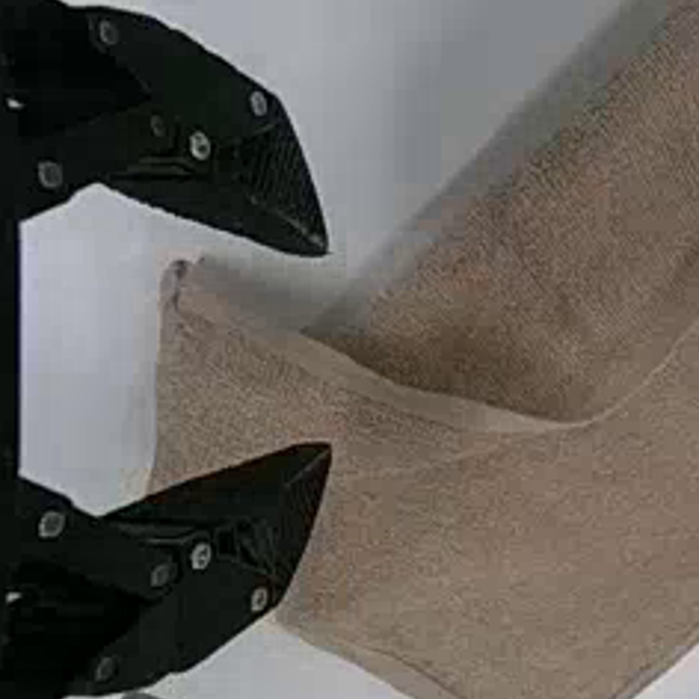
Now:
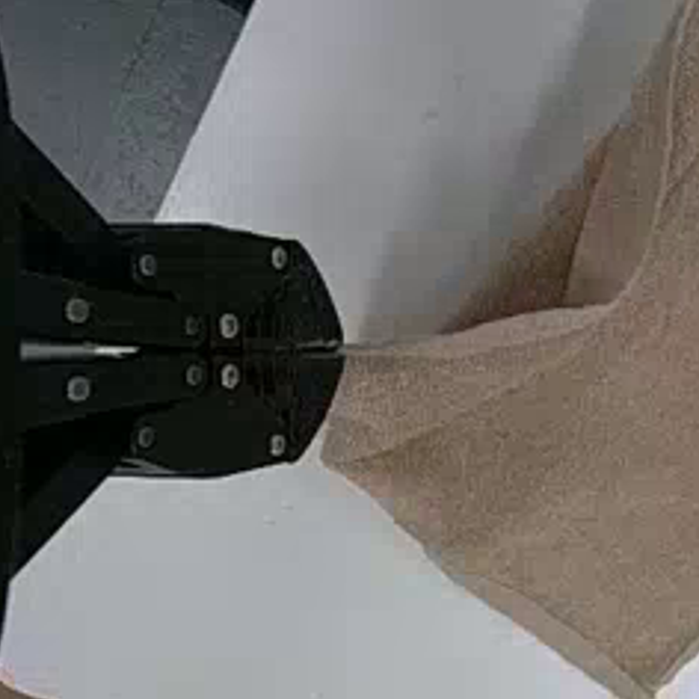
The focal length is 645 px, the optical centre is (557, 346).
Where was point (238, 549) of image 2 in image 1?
[62, 437]
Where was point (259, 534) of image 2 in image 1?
[89, 425]
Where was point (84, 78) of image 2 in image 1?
out of view
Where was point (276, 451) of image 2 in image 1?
on the gripper
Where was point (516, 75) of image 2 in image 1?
out of view
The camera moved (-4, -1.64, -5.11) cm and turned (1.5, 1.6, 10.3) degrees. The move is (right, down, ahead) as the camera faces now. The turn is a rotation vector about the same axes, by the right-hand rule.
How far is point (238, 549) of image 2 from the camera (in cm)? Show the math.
Same point in image 1: (62, 437)
Lens distortion: small
Without the rotation = (62, 437) rotated by (-1.5, -1.6, -10.3) degrees = (56, 548)
Shift in x = 56 - 238 = -182 px
Pixels from centre = 56 - 557 = -501 px
Depth = (focal length × move right - pixels from centre × move ahead) / shift = (645 × (-4) - (-501) × (-5.11)) / (-182) = (-2580 - 2560.11) / (-182) = -5140.11 / (-182) = 28.2 cm
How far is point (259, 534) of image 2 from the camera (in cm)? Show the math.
Same point in image 1: (89, 425)
Lens distortion: small
Without the rotation = (89, 425) rotated by (-1.5, -1.6, -10.3) degrees = (82, 530)
Shift in x = 82 - 259 = -177 px
Pixels from centre = 82 - 557 = -475 px
Depth = (focal length × move right - pixels from centre × move ahead) / shift = (645 × (-4) - (-475) × (-5.11)) / (-177) = (-2580 - 2427.25) / (-177) = -5007.25 / (-177) = 28.3 cm
